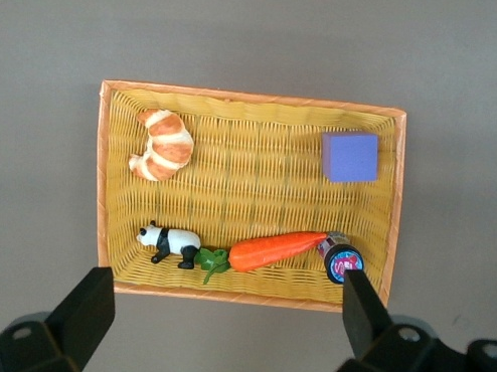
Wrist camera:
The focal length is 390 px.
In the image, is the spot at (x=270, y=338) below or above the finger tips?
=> below
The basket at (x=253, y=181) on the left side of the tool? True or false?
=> false
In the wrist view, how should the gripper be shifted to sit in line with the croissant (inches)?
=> 3.9 left / 1.3 up
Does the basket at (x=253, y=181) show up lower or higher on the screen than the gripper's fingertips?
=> higher
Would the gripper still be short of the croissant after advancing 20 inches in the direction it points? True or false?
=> false
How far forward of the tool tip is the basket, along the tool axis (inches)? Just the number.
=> 15.9
